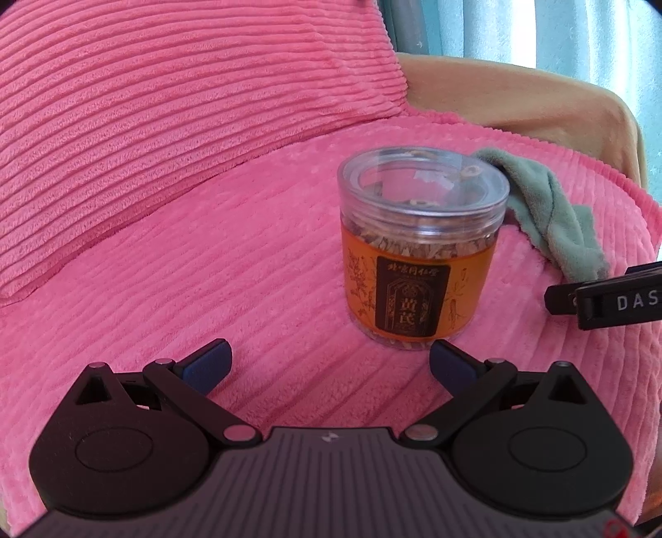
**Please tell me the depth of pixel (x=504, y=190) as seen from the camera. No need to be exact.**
0.13 metres.

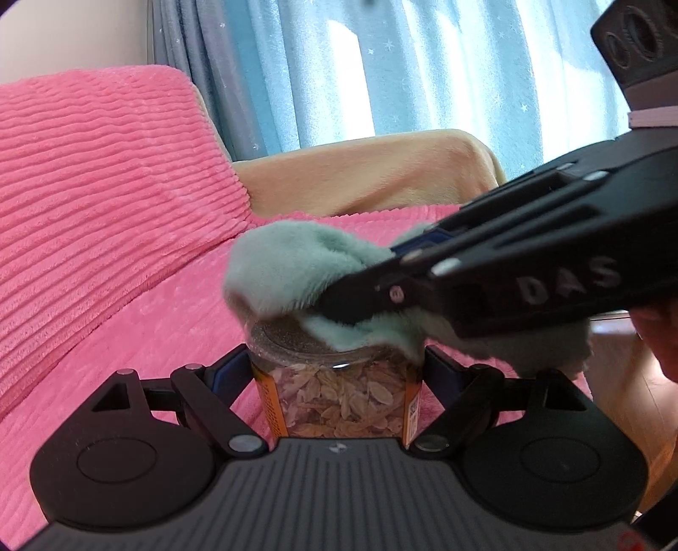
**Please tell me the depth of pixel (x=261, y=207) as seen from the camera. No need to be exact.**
0.73 metres.

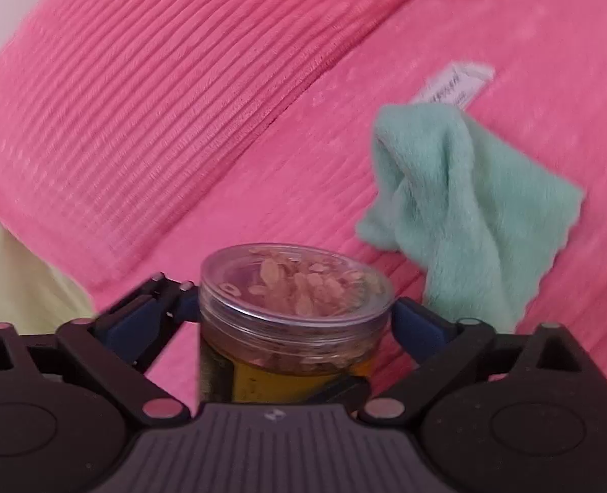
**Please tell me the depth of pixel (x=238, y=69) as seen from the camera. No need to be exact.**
0.49 metres.

